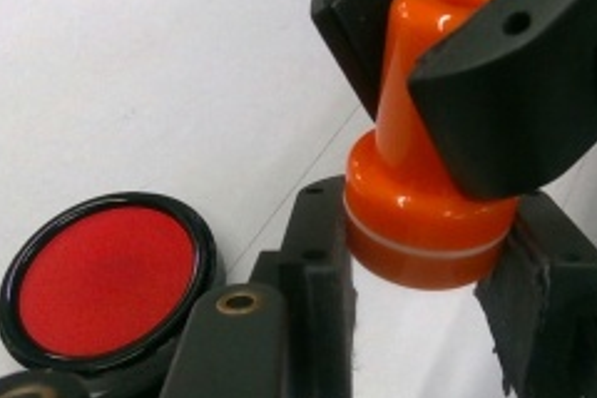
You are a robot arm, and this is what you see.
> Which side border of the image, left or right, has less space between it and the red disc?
Left
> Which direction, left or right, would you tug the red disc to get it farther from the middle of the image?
Left
